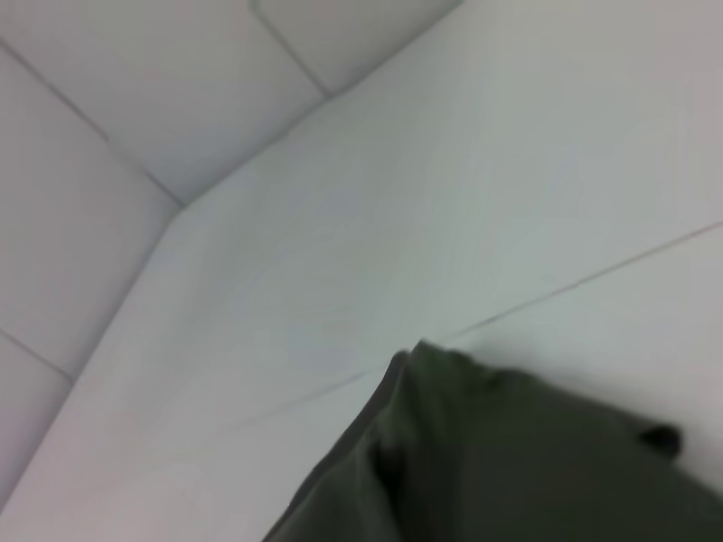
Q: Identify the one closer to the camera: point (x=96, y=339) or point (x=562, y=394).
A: point (x=562, y=394)
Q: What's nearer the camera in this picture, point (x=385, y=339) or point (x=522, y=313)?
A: point (x=522, y=313)
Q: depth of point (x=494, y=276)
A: approximately 44cm
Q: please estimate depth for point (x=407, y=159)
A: approximately 66cm
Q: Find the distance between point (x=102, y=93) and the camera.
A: approximately 108cm
